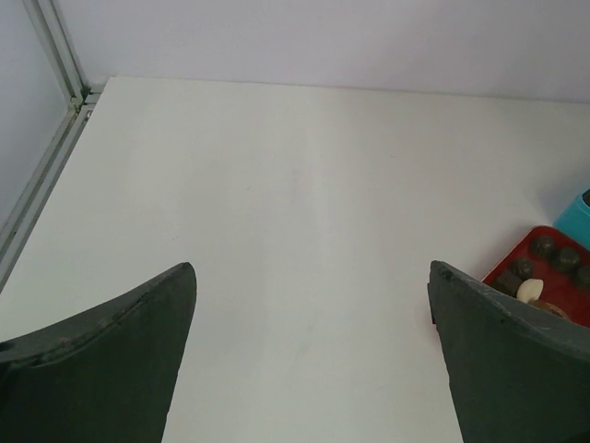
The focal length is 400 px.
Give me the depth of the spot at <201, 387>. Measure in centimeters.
Roughly 36 centimeters from the viewpoint.
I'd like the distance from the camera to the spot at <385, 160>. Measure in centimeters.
57 centimeters, roughly.
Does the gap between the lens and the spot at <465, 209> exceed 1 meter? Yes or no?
No.
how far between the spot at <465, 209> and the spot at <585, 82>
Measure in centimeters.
Somewhere around 41 centimeters.
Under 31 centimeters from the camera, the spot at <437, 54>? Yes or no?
No.
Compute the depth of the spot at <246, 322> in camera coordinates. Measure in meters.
Roughly 0.40 meters from the viewpoint.
